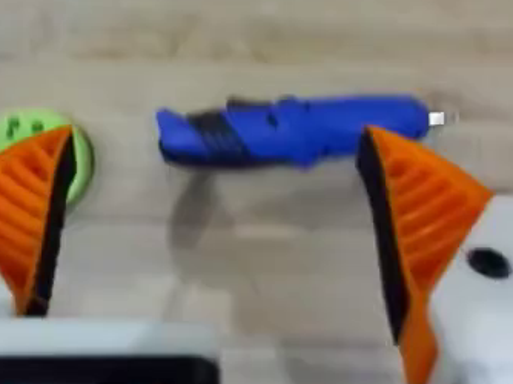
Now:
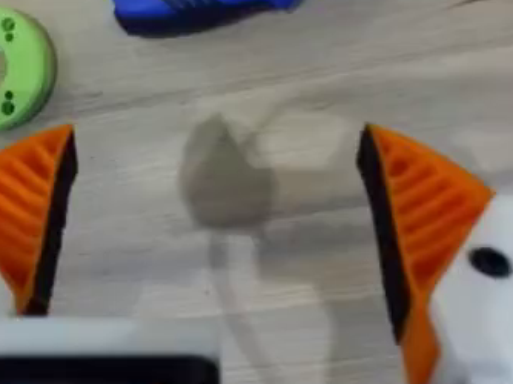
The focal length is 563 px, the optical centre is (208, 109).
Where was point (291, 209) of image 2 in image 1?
[277, 348]
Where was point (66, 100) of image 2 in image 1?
[96, 208]
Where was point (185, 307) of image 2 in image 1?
out of view
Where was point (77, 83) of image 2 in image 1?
[109, 195]
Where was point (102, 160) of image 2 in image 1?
[116, 269]
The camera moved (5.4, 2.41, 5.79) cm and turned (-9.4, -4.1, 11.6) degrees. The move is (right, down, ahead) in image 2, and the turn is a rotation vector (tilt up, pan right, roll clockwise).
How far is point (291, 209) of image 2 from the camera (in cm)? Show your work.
Same point in image 1: (277, 348)
Lens distortion: small
Corrected for the turn = (277, 348) rotated by (9.4, 4.1, -11.6) degrees = (350, 227)
Parallax in x = 350 - 291 = 59 px
Pixels from centre = 350 - 208 = 142 px
Depth = (focal length * move right - pixels from centre * move ahead) / parallax = (563 * 5.4 - 142 * 5.79) / 59 = (3040.2 - 822.18) / 59 = 2218.02 / 59 = 37.6 cm
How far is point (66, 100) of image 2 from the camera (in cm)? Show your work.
Same point in image 1: (96, 208)
Lens distortion: small
Corrected for the turn = (96, 208) rotated by (9.4, 4.1, -11.6) degrees = (151, 130)
Parallax in x = 151 - 66 = 85 px
Pixels from centre = 151 - 208 = -57 px
Depth = (focal length * move right - pixels from centre * move ahead) / parallax = (563 * 5.4 - (-57) * 5.79) / 85 = (3040.2 - (-330.03)) / 85 = 3370.23 / 85 = 39.6 cm
